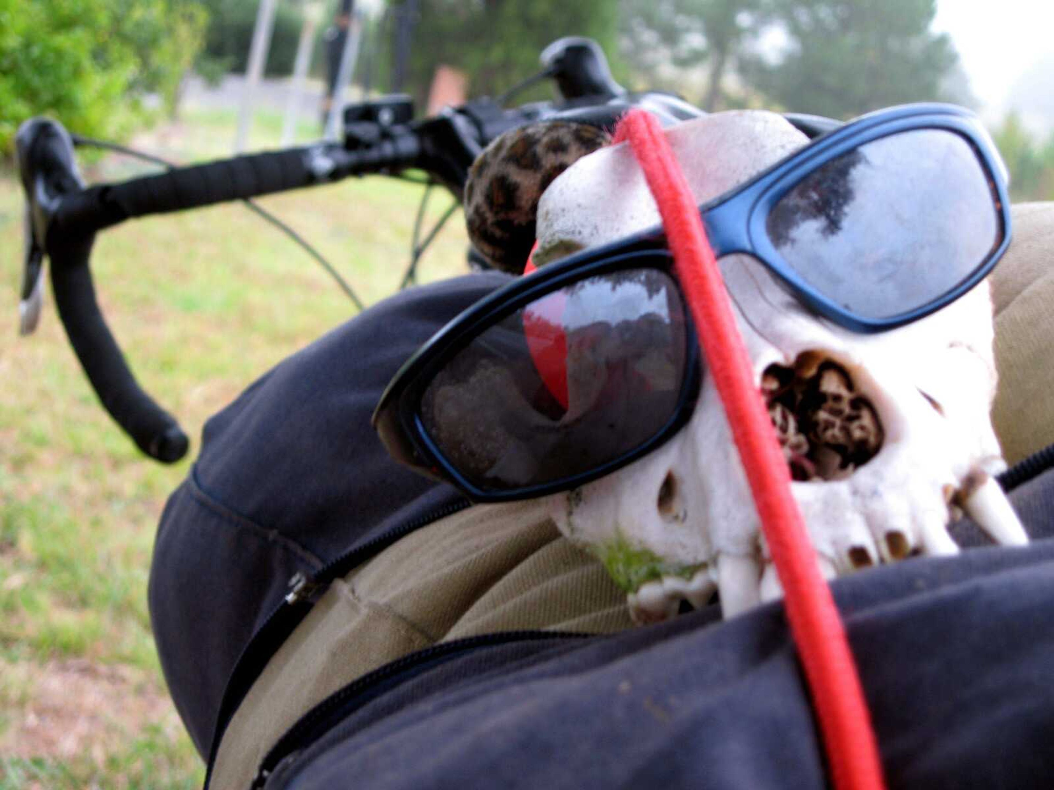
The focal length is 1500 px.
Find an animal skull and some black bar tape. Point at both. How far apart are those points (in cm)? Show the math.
Animal skull: pixel (809, 397), depth ≈ 33.6 cm
Black bar tape: pixel (223, 184), depth ≈ 59.3 cm
Gap in the image plane ≈ 20.2 cm
Depth gap = 59.3 - 33.6 = 25.7 cm
Total distance = √(gap in the image plane² + depth gap²) = √(20.2² + 25.7²) = 32.7 cm
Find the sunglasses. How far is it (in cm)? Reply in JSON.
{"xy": [637, 326], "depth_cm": 34.0}
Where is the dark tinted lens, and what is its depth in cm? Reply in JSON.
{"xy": [562, 382], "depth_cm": 35.4}
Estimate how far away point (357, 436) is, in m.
0.475
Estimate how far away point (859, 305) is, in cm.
34.1
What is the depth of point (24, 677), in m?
0.698
